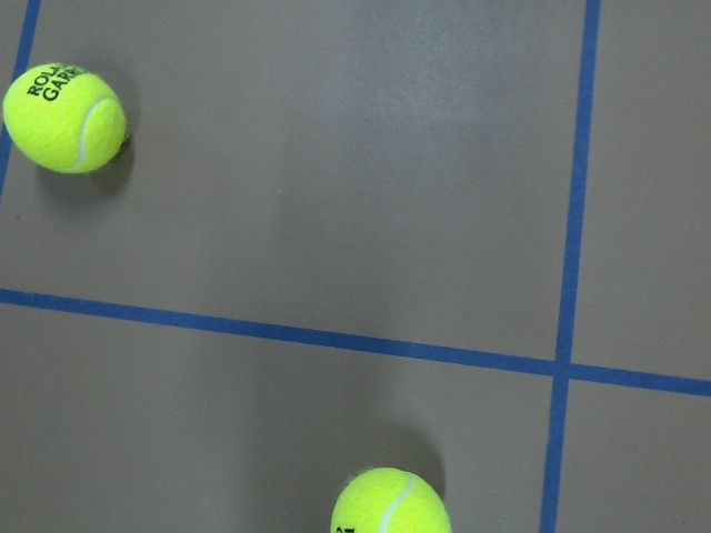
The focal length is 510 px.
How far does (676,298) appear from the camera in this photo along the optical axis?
33.2 cm

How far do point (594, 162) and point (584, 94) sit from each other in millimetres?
47

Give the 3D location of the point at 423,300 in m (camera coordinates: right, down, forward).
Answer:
(0.046, 0.024, 0.343)

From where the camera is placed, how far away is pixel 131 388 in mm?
351

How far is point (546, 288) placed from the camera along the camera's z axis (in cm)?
33.8

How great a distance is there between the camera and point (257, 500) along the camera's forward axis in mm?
339

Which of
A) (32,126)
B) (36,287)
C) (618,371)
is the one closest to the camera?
(32,126)

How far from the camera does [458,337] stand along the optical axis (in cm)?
34.0

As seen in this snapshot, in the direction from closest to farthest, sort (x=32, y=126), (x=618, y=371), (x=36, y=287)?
1. (x=32, y=126)
2. (x=618, y=371)
3. (x=36, y=287)

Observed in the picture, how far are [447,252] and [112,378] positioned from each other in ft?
0.802

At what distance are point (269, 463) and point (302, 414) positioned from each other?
0.039 m

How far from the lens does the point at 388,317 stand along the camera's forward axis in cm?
34.4

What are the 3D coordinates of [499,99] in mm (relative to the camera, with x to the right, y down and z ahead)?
(98, -113, 350)

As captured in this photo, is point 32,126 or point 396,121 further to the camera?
point 396,121

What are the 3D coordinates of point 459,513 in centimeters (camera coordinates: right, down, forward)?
(6.7, 16.1, 33.0)

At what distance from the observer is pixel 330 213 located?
1.153 ft

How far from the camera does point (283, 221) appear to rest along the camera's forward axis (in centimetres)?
35.3

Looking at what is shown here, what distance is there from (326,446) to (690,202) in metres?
0.290

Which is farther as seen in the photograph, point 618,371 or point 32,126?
point 618,371

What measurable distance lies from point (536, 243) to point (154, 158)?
269 millimetres

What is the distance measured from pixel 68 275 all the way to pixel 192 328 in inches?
3.84

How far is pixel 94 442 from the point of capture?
349 mm
